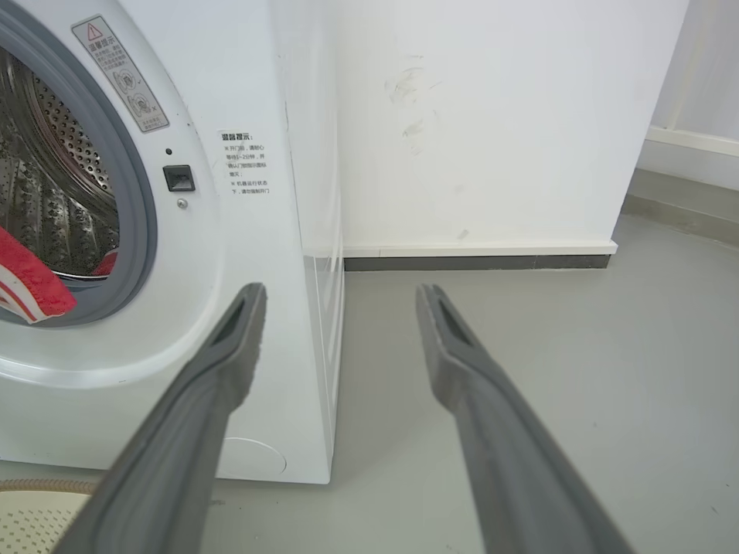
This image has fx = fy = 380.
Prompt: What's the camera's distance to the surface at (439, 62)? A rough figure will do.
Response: 76 cm.

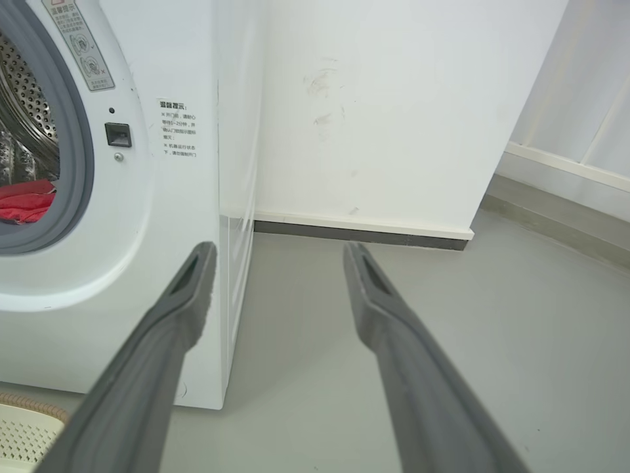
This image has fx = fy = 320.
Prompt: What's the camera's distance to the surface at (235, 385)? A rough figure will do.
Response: 60 cm.

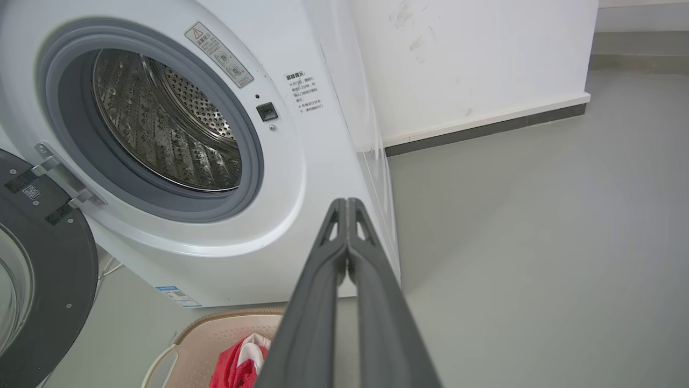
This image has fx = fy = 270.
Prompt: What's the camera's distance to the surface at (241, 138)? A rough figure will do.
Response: 37 cm.

